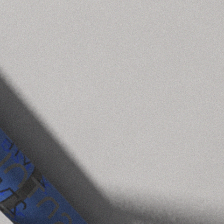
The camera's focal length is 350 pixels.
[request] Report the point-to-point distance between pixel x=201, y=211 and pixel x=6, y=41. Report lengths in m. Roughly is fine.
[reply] I'd say 0.07 m.
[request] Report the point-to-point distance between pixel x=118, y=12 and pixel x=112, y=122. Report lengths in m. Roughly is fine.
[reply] I'd say 0.03 m.
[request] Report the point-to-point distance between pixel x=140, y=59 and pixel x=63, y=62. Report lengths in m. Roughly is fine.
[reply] I'd say 0.02 m.
